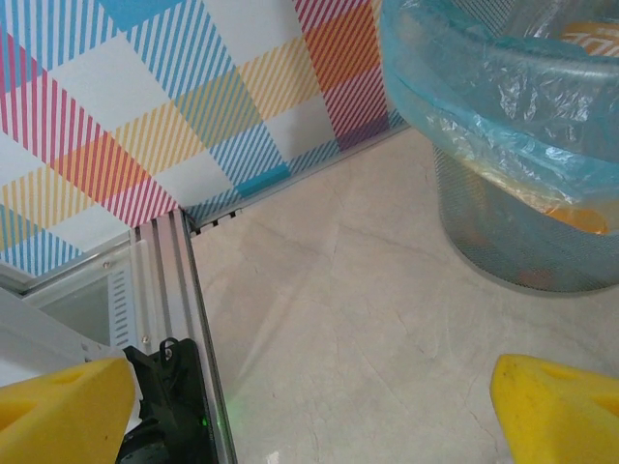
[INFO] farther from camera (the spot at <296, 271> vs the spot at <524, 285>): spot at <296, 271>
[INFO] farther from camera (the spot at <31, 298> vs the spot at <364, 385>): spot at <31, 298>
[INFO] viewer distance to the spot at <36, 333> (metres): 0.209
[INFO] farther one between the spot at <89, 405> and the spot at <197, 317>: spot at <197, 317>
[INFO] Euclidean the spot at <197, 317>–the spot at <364, 385> (metres): 0.221
[INFO] the spot at <31, 298> distance from the spot at <36, 333> (metres): 0.466
